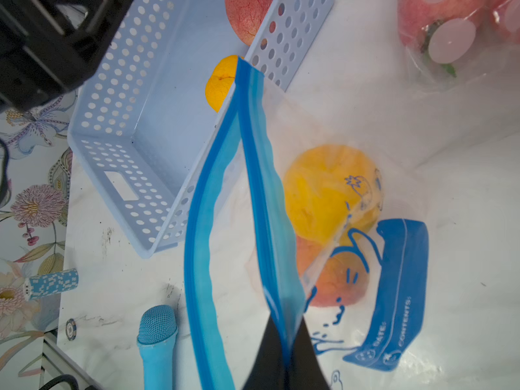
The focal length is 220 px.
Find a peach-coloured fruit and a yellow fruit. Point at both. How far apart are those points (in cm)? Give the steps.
Peach-coloured fruit: at (247, 12), depth ≈ 22.6 cm
Yellow fruit: at (223, 78), depth ≈ 22.5 cm
Difference in the image plane ≈ 6.8 cm
Depth difference = 22.6 - 22.5 = 0.1 cm
Total distance = √(difference in the image plane² + depth difference²) = √(6.8² + 0.1²) = 6.8 cm
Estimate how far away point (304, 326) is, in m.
0.077
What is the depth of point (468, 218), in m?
0.177
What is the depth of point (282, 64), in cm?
21.5
